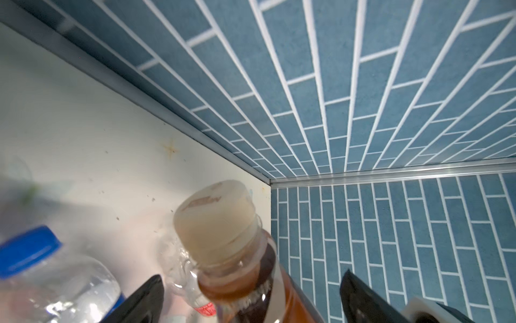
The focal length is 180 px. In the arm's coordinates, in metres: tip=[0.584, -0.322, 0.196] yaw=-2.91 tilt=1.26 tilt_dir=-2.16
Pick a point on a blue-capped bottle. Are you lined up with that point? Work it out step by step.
Blue-capped bottle: pixel (70, 298)
Going straight down, the gripper lands at: (249, 281)
Gap right in the image ≈ -0.012 m
Gap up in the image ≈ -0.021 m
Image right, in the arm's axes = (cos(yaw), sin(yaw)) = (cos(-2.91), sin(-2.91)) = (-0.973, -0.230)
Image up, in the arm's axes = (-sin(yaw), cos(yaw)) = (0.230, -0.973)
Move = gap right × image right + gap up × image up = -0.012 × (-0.973, -0.230) + (-0.021) × (0.230, -0.973) = (0.007, 0.023) m
Goal = tip + move = (0.584, -0.322) + (0.007, 0.023) = (0.591, -0.299) m
Length of the move = √(0.007² + 0.023²) = 0.024 m
Lined up (within 0.02 m)? 0.024 ≥ 0.02, so no
